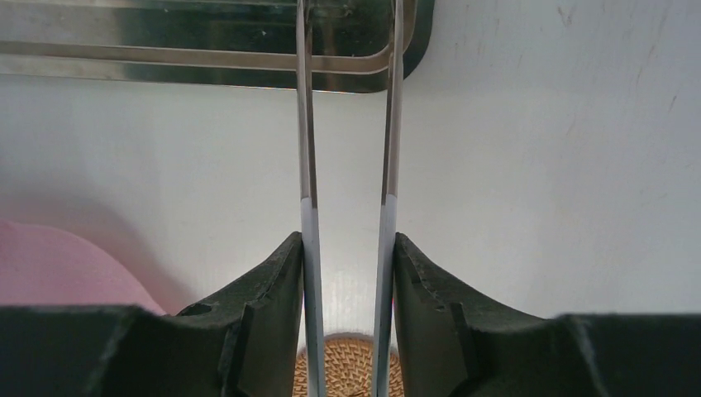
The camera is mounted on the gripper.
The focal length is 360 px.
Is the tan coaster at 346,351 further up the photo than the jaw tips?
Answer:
no
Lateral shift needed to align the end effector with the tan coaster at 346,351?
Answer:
left 0.3 cm
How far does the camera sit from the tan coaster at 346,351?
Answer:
25.9 cm
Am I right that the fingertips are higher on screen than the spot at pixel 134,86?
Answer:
no
